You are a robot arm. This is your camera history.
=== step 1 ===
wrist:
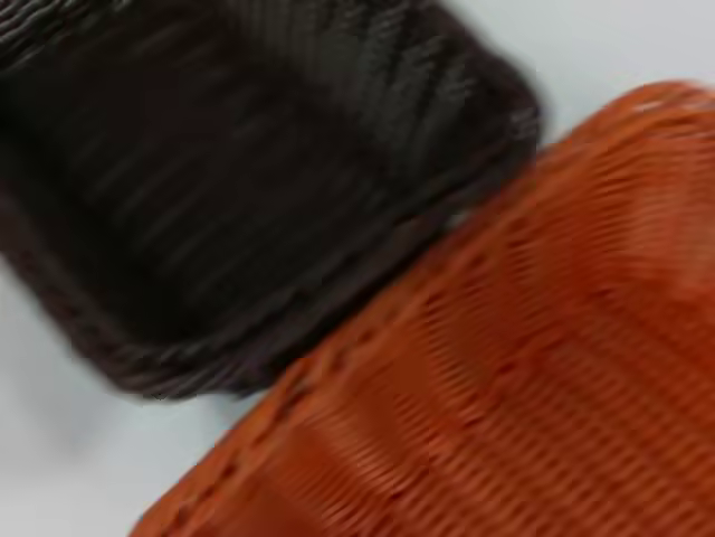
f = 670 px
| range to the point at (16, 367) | 14.4 inches |
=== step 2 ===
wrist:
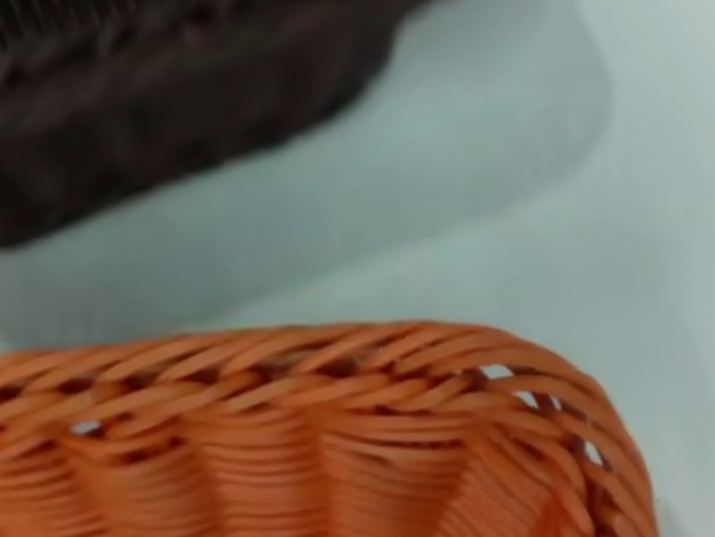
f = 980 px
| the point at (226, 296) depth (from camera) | 11.2 inches |
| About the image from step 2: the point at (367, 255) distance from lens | 11.3 inches |
